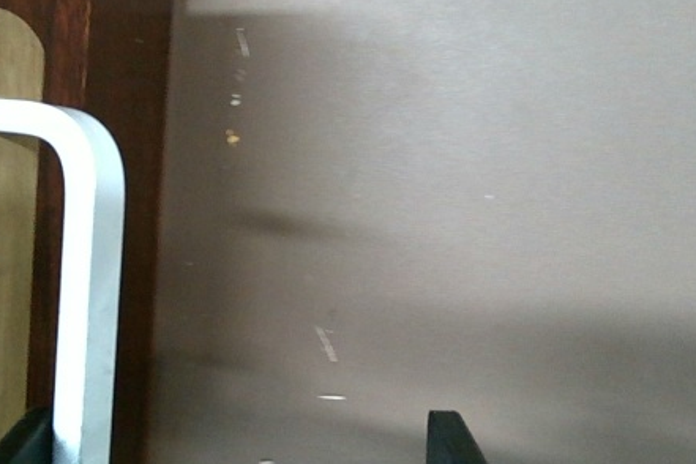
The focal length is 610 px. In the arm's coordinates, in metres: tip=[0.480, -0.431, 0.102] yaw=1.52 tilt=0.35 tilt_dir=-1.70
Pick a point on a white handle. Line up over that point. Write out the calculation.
White handle: pixel (84, 145)
Going straight down, the gripper lands at: (350, 319)
Offset right in the picture ≈ -0.024 m
Offset up in the picture ≈ 0.075 m
Picture right, in the arm's axes = (cos(yaw), sin(yaw)) = (cos(1.52), sin(1.52)) = (0.051, 0.999)
Picture up, in the arm's axes = (-sin(yaw), cos(yaw)) = (-0.999, 0.051)
Move = offset right × picture right + offset up × picture up = -0.024 × (0.051, 0.999) + 0.075 × (-0.999, 0.051) = (-0.076, -0.020) m
Goal = tip + move = (0.480, -0.431) + (-0.076, -0.020) = (0.404, -0.451) m
Distance to move = √((-0.076)² + (-0.020)²) = 0.079 m
Lined up before the move (within 0.02 m)? 0.079 ≥ 0.02, so no
